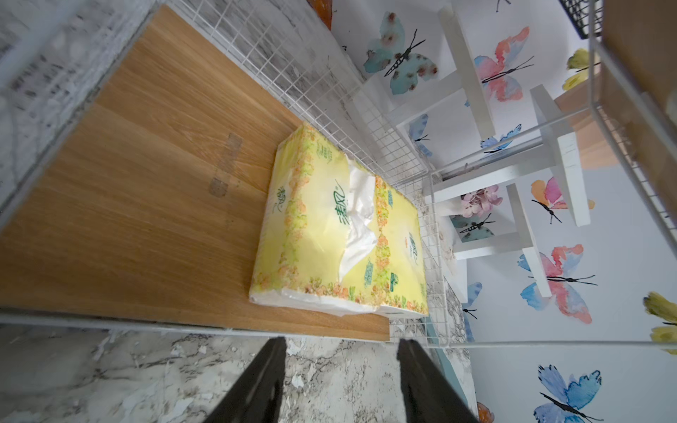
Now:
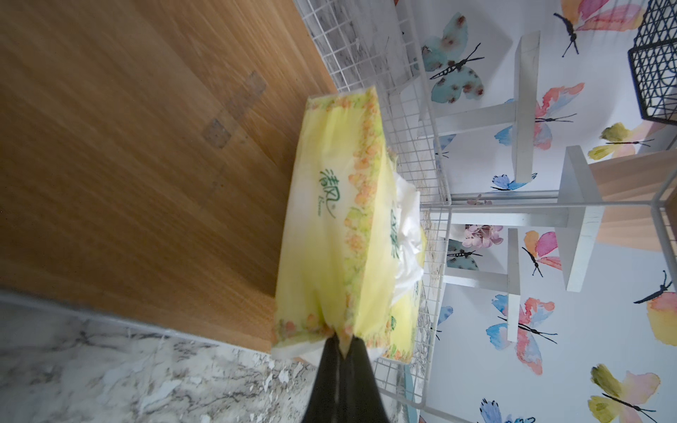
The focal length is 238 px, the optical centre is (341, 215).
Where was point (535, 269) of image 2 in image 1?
[552, 217]
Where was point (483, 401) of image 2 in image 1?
[540, 368]
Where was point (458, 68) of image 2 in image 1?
[406, 57]
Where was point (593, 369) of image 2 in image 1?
[645, 300]
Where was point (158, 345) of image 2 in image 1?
[165, 371]
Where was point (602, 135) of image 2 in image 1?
[568, 66]
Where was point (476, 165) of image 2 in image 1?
[458, 137]
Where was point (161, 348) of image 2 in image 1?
[168, 373]
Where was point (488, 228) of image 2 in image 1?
[483, 192]
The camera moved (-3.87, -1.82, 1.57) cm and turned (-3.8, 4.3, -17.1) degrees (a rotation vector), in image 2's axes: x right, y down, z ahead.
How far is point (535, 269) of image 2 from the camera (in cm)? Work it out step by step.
Same point in image 1: (552, 217)
Lens distortion: small
Without the rotation = (552, 217) rotated by (3.8, -4.3, 17.1) degrees = (514, 257)
Shift in x = 514 − 535 = -21 px
Pixels from centre = 514 − 341 = 173 px
Depth = (focal length × move right − pixels from centre × move ahead) ÷ shift = (238 × (-3.87) − 173 × 1.57) ÷ (-21) = (-921.06 − 271.61) ÷ (-21) = -1192.67 ÷ (-21) = 56.8 cm
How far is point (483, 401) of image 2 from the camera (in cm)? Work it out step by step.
Same point in image 1: (540, 368)
Lens distortion: small, but non-square pixels can throw off triangulation
Depth by eye ≈ 51.0 cm
